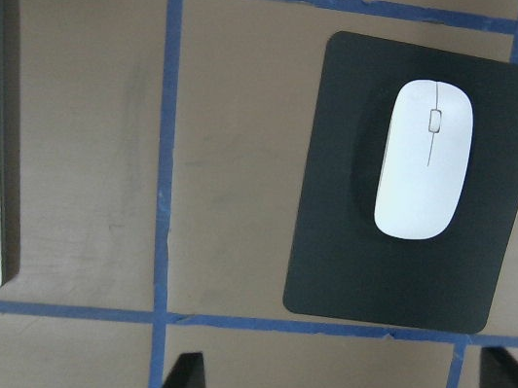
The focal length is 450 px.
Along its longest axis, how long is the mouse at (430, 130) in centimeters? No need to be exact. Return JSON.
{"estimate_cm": 11}

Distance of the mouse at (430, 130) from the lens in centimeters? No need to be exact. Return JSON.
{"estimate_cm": 30}

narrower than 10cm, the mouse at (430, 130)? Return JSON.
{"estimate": true}

